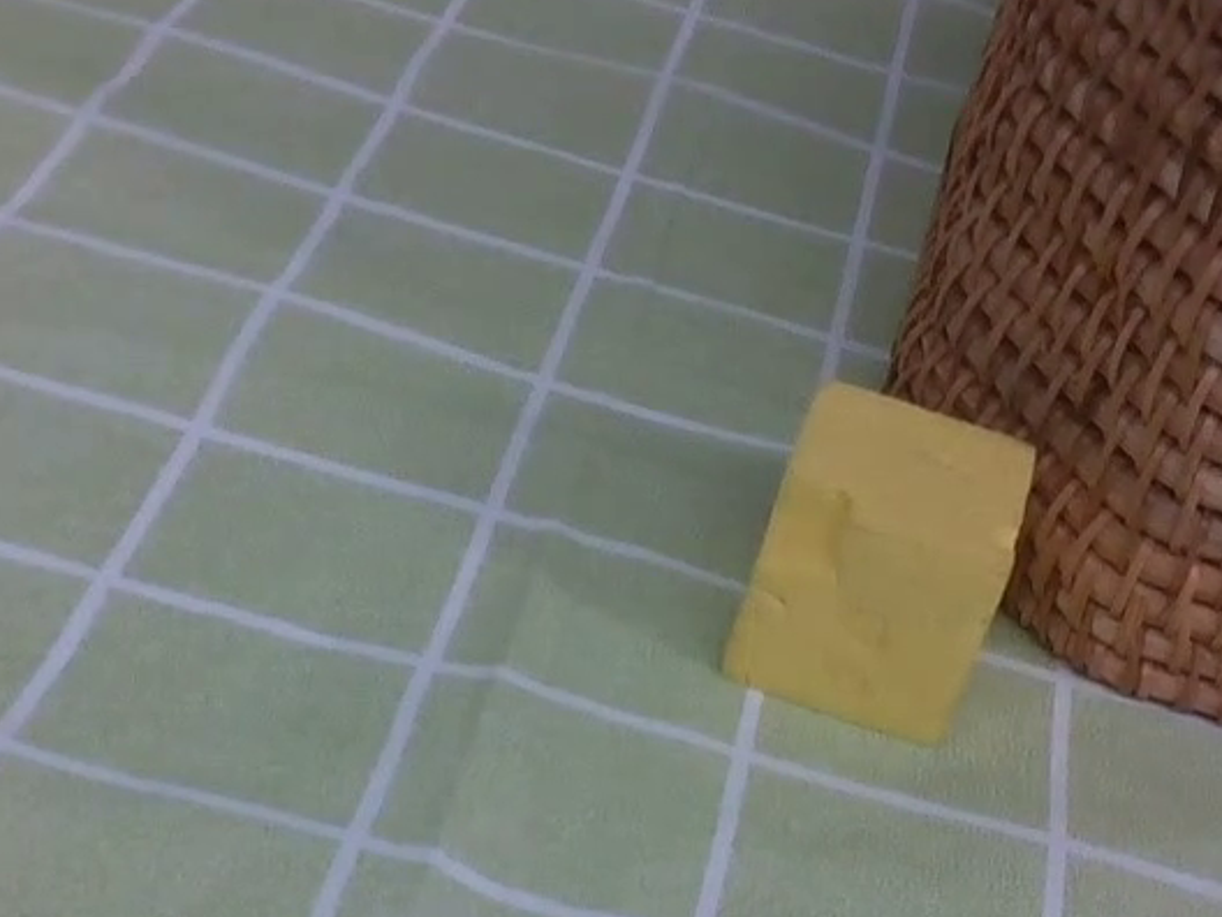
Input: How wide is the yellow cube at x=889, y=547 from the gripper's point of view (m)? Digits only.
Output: 0.03
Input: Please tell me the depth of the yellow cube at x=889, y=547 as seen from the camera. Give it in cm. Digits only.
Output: 29
